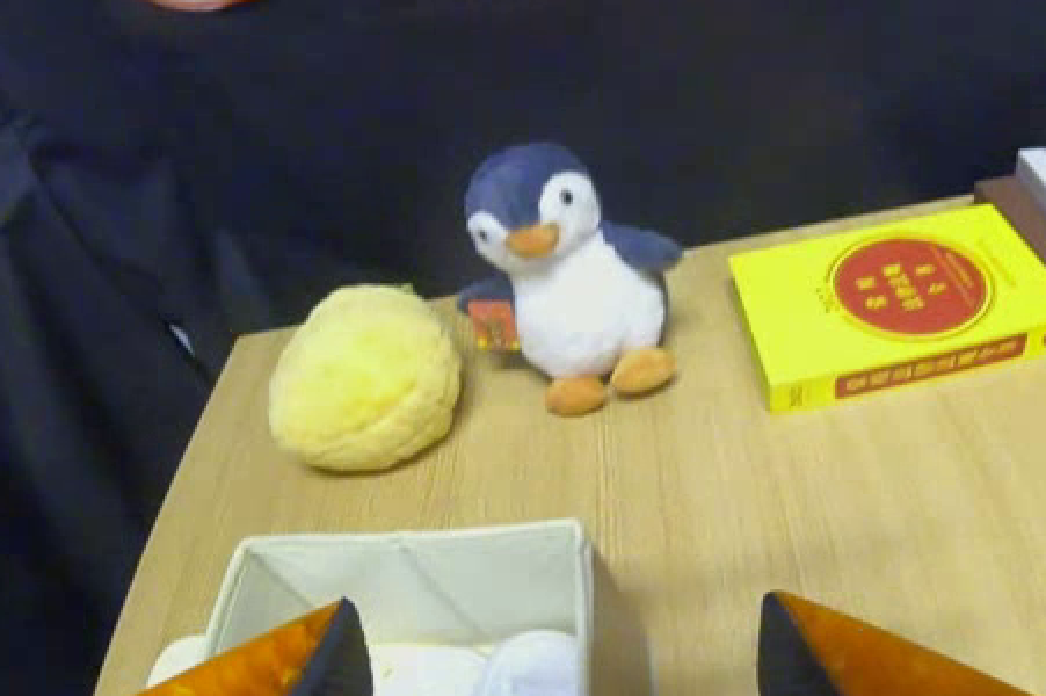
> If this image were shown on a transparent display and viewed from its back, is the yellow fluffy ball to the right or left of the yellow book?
Right.
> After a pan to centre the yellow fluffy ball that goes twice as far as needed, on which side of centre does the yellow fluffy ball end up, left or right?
Right.
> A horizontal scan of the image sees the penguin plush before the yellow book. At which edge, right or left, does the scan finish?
Right.
